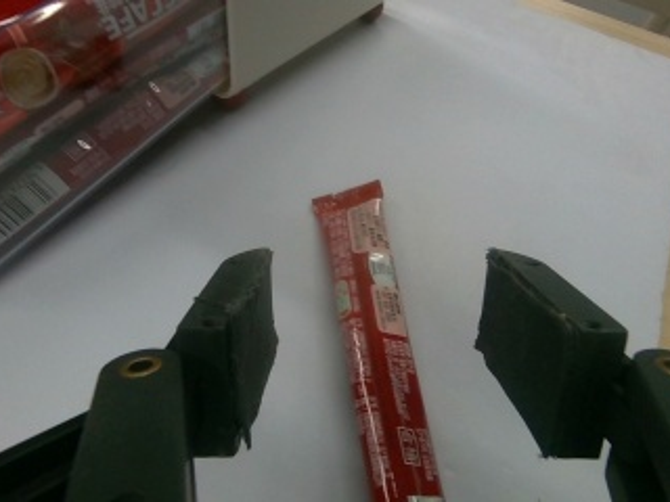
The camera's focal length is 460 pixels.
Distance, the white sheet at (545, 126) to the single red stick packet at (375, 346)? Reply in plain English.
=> Between the white sheet at (545, 126) and the single red stick packet at (375, 346), the distance is 169 millimetres.
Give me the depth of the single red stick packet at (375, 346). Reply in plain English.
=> In this image, the depth of the single red stick packet at (375, 346) is roughly 128 millimetres.
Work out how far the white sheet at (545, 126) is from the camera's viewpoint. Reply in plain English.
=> The image puts the white sheet at (545, 126) at a depth of 233 millimetres.
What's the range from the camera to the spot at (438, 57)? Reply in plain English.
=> Relative to the camera, the spot at (438, 57) sits at a depth of 260 millimetres.
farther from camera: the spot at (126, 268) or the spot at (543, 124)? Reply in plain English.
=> Of the spot at (126, 268) and the spot at (543, 124), the more remote from the camera is the spot at (543, 124).
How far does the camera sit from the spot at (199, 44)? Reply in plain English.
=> Looking through the camera, the spot at (199, 44) is about 157 millimetres away.
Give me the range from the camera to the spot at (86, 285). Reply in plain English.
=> The depth of the spot at (86, 285) is 144 millimetres.
